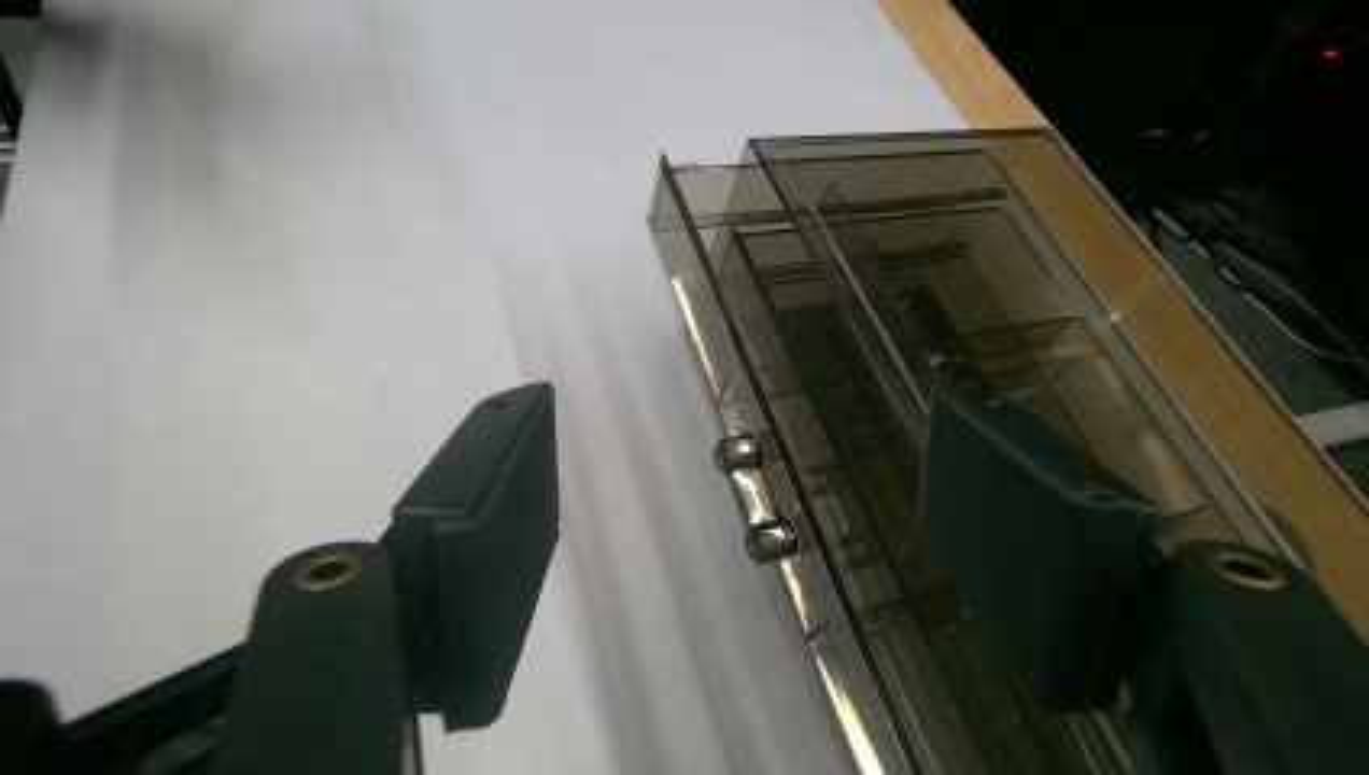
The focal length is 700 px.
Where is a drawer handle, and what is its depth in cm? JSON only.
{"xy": [773, 540], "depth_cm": 17.6}
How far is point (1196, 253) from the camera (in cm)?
157.5
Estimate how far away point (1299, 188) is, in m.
1.552
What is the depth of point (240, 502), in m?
0.239
